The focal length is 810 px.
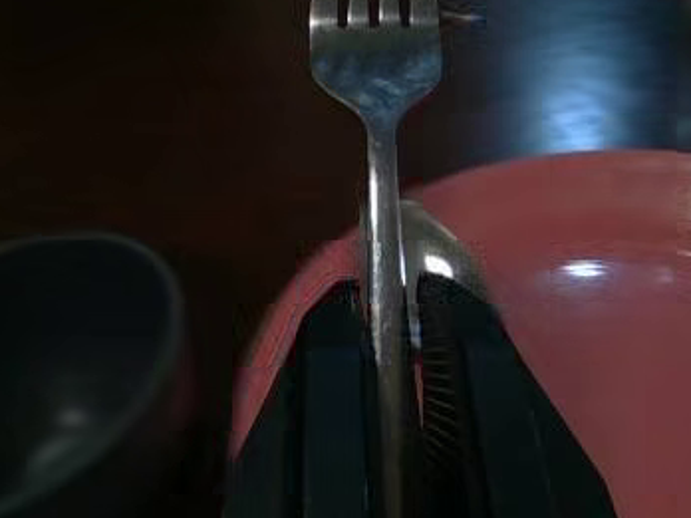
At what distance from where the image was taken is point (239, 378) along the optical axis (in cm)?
26.2

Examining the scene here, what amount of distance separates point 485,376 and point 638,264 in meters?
0.196

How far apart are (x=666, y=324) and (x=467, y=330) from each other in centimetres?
17.4

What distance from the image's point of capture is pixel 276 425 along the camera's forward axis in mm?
78

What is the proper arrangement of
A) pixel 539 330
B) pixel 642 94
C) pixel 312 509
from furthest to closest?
1. pixel 642 94
2. pixel 539 330
3. pixel 312 509

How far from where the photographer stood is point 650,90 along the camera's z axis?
1.170ft

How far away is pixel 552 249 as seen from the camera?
27.2 centimetres

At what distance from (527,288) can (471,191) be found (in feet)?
0.144

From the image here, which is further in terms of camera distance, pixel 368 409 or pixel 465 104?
pixel 465 104

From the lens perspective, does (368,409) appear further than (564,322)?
No

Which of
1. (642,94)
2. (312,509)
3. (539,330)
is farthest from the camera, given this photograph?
(642,94)

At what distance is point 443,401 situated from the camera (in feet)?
0.274

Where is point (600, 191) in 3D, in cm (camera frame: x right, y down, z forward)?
(8.5, -2.3, 27.6)

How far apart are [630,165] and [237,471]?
0.761 feet

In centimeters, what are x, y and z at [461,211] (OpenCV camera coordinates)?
(4.0, -1.7, 28.3)

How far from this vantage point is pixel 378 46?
0.443 feet

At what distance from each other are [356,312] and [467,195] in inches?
7.79

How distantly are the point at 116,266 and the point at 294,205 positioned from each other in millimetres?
116

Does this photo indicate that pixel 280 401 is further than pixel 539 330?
No

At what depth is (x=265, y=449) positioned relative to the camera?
0.249ft

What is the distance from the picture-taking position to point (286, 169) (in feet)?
1.148

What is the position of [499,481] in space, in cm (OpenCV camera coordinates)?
(1.3, 1.9, 7.1)

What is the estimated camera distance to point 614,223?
271 mm
